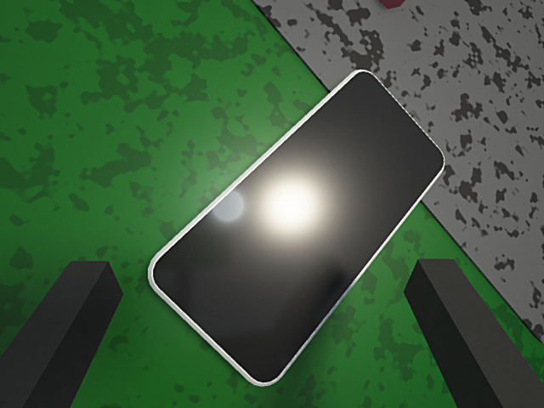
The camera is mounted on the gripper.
State whether the phone appears left or right of the gripper. -> Right.
How far apart sideways are the gripper tips and pixel (96, 192), and in what direction? Report lengths in cm. -> Left: 6.8cm.
Relative to my fingertips, how far to the side is pixel (27, 235)? Report lengths in cm. -> Left: 8.9cm.
Looking at the image, how far left or right of the fingertips is pixel (341, 317)? Report lengths in cm. -> Right: 3.5cm.
